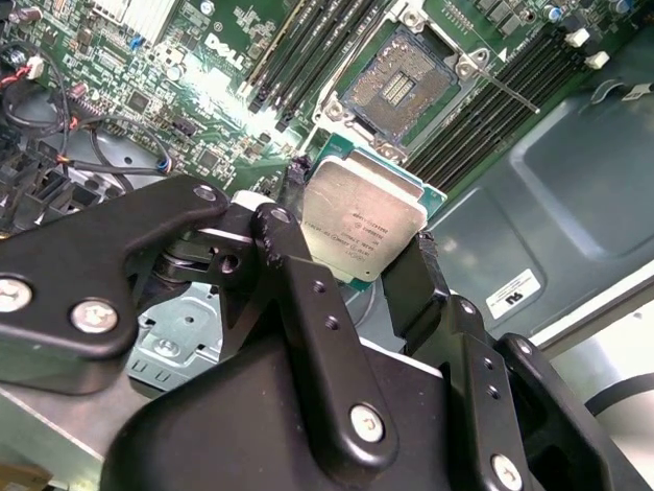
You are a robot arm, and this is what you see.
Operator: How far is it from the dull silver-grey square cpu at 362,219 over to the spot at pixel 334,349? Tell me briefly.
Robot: About 7.6 cm, straight-line.
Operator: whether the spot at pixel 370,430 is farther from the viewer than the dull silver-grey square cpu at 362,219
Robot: No.
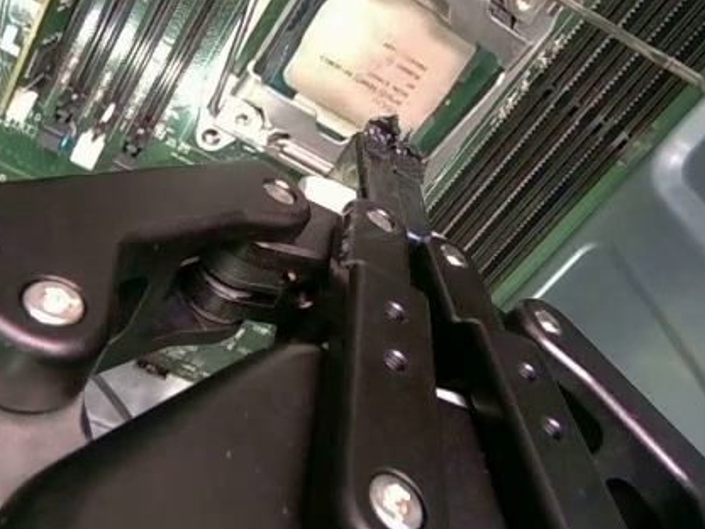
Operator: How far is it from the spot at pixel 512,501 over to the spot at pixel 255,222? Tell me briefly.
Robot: About 5.3 cm, straight-line.
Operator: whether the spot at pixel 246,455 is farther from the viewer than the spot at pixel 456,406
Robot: No.
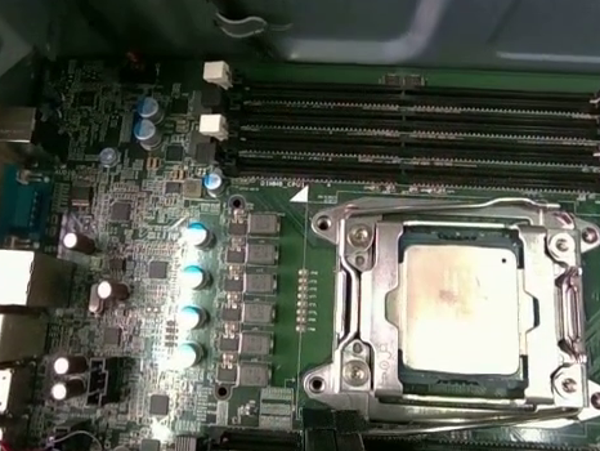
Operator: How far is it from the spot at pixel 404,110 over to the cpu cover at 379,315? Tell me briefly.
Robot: About 7.5 cm, straight-line.
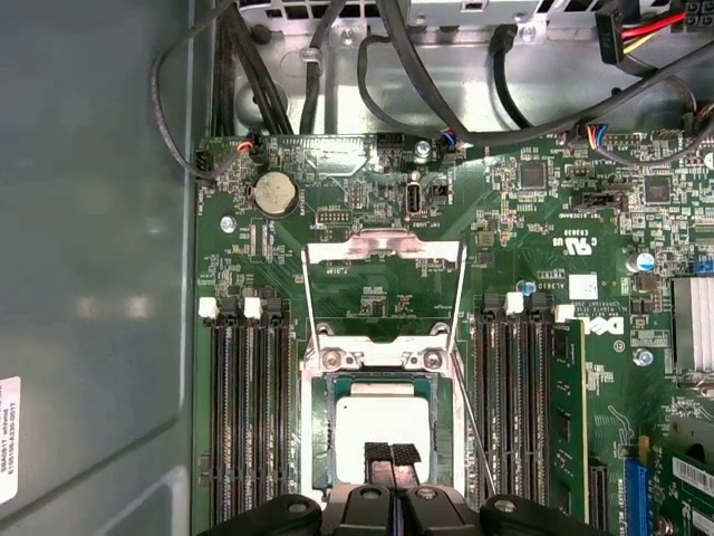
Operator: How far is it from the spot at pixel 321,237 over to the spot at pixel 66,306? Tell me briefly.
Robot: About 11.2 cm, straight-line.
